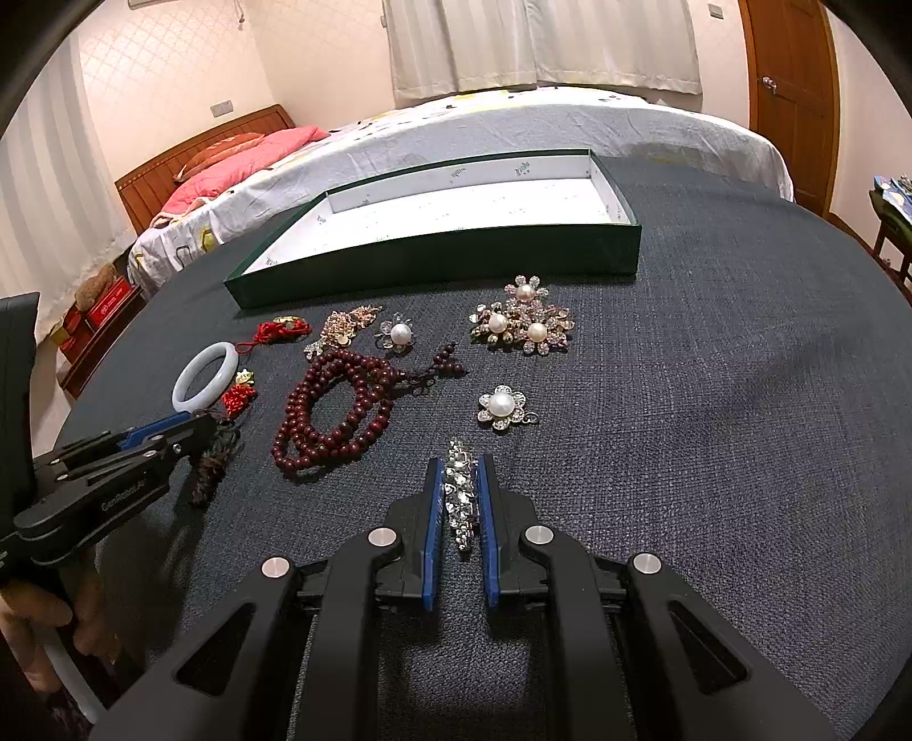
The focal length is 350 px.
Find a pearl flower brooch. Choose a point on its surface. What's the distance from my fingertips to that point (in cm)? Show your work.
Where the fingertips would meet: at (464, 478), depth ≈ 12.9 cm
Pearl flower brooch: at (501, 407), depth ≈ 13.9 cm
Ahead = object depth - fingertip depth = 13.9 - 12.9 = 1.0 cm
Right of the fingertips ≈ 1.5 cm
Down from the fingertips ≈ -2.6 cm
Total distance = √(ahead² + right² + down²) = √(1.0² + 1.5² + (-2.6)²) = 3.2 cm
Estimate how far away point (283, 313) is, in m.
0.246
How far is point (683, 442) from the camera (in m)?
0.115
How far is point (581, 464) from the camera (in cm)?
12.1
